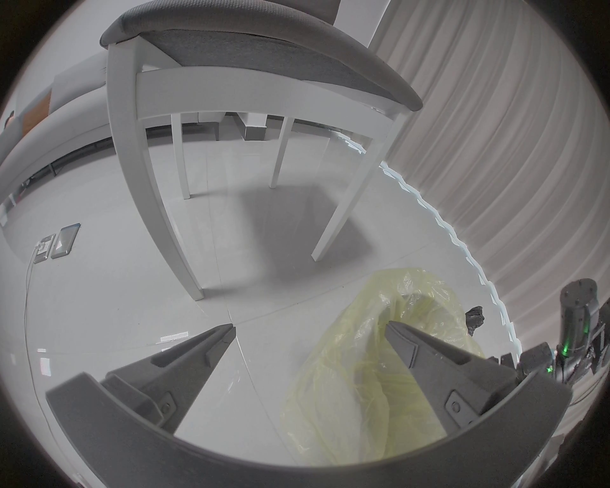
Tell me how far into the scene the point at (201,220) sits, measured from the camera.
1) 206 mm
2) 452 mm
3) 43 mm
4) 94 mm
2
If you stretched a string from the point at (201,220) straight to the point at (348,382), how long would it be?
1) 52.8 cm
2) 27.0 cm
1
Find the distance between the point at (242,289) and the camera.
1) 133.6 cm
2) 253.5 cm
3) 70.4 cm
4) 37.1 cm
4
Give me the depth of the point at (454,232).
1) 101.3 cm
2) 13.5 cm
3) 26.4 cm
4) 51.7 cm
1
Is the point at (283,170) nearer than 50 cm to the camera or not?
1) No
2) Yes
1
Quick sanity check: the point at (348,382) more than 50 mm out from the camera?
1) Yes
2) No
1
